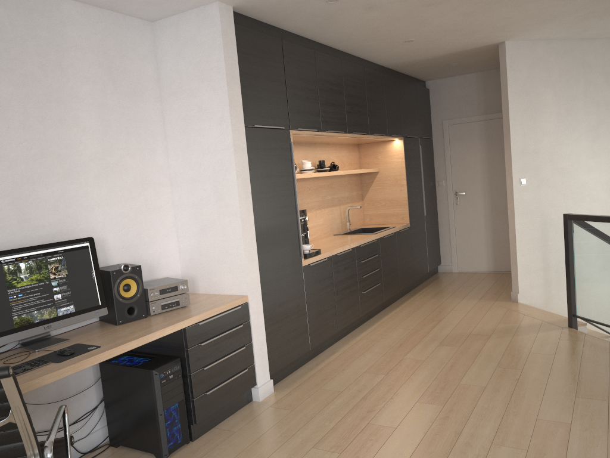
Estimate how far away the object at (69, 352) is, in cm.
264.1
